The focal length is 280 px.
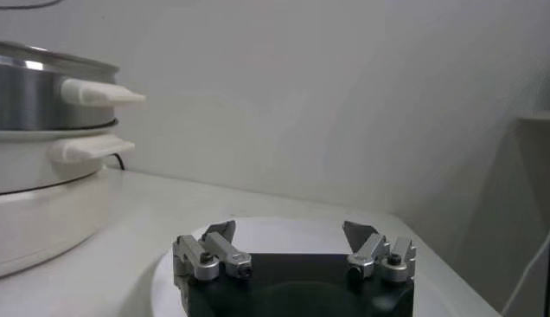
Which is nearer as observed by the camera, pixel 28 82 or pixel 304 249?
pixel 28 82

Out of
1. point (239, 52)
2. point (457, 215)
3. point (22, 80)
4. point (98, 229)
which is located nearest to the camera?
point (22, 80)

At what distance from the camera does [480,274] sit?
709 mm

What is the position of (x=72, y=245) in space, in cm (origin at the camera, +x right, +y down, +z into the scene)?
(-23.4, 10.0, 32.5)

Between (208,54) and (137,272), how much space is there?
1.506 feet

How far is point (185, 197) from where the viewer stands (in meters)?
0.561

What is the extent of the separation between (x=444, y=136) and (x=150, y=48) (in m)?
0.685

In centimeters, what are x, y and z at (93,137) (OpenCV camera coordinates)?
(-20.2, -2.4, 31.5)

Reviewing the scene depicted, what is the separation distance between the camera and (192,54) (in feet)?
2.015

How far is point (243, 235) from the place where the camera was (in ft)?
1.360

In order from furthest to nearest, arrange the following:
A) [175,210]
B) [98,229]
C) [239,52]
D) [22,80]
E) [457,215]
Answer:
[457,215] → [239,52] → [175,210] → [98,229] → [22,80]

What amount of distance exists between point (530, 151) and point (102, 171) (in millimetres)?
860

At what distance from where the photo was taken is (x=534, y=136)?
2.082 feet

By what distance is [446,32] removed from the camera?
59.0 centimetres

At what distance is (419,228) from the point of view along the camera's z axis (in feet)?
2.253

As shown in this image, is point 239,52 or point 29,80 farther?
point 239,52

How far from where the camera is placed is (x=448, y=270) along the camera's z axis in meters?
0.455

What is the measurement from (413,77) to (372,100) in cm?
10.1

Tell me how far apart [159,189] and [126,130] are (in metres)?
0.177

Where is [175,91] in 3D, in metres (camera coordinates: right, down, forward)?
(-0.222, -0.149, 0.629)

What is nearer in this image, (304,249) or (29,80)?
(29,80)

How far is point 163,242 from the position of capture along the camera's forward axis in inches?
15.36

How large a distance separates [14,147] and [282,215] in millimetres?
408
